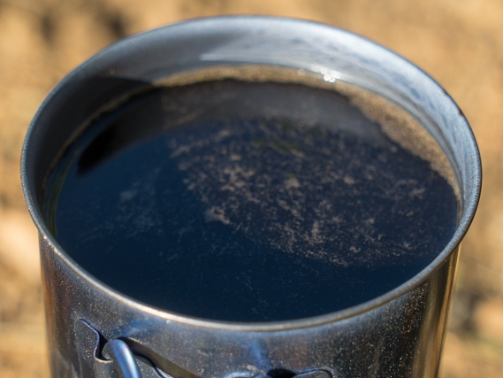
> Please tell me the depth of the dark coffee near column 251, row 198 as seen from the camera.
around 25.8 centimetres
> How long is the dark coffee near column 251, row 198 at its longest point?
around 8.6 centimetres
